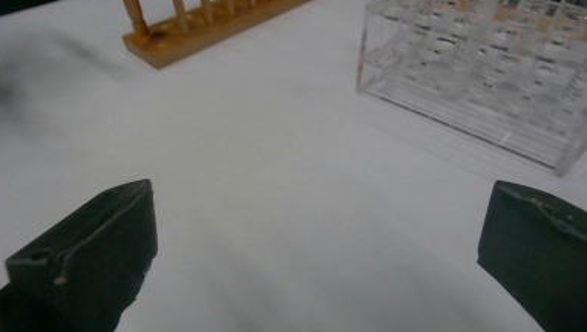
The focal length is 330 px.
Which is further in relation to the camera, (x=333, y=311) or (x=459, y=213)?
(x=459, y=213)

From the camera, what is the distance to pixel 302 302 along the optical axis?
0.162 metres

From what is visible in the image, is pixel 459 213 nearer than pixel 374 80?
Yes

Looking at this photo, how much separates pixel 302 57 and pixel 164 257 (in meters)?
0.233

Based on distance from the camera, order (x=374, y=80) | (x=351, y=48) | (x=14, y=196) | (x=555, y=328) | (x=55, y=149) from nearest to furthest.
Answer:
1. (x=555, y=328)
2. (x=14, y=196)
3. (x=55, y=149)
4. (x=374, y=80)
5. (x=351, y=48)

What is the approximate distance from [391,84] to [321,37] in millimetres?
122

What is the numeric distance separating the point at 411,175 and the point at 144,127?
203 millimetres

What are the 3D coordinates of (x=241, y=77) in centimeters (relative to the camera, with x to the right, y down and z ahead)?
(-4.8, -8.2, 30.9)

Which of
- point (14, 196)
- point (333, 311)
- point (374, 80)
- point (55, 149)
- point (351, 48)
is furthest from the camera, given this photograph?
point (351, 48)

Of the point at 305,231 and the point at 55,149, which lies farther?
the point at 55,149

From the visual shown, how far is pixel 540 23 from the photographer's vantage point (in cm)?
20.6

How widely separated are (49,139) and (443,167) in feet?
0.960

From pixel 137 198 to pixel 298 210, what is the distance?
0.134m

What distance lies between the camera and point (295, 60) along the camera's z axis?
0.328 meters

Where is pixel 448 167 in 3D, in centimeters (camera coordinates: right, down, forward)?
(10.2, 0.1, 22.2)

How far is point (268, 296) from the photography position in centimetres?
16.4

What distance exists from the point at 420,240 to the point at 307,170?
3.23 inches

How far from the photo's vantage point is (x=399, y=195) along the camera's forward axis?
0.207m

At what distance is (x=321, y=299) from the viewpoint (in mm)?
162

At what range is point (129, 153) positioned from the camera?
24.0 centimetres

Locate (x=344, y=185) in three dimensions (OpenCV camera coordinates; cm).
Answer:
(3.2, 1.3, 21.3)

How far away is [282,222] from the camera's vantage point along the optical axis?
19.5 cm

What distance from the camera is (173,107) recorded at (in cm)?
27.9
